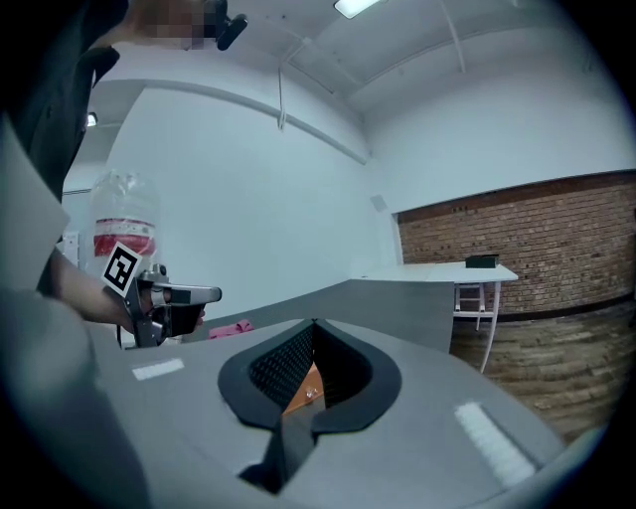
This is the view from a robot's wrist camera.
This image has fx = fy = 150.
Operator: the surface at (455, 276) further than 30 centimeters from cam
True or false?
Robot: true
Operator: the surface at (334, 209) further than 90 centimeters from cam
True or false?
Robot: true
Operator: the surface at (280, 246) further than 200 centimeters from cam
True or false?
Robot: false
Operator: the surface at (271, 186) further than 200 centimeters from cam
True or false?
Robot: false
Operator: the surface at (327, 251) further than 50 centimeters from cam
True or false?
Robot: true
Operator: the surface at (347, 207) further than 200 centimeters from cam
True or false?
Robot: false
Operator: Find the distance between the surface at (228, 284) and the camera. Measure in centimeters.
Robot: 65.8 centimeters or so.
